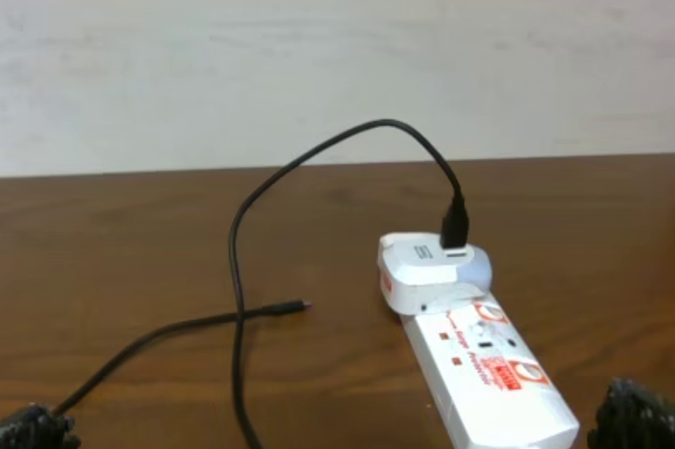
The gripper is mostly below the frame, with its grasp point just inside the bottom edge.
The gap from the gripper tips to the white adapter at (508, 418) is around 215 millimetres.
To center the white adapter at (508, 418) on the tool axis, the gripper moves 101 millimetres right and 123 millimetres down.
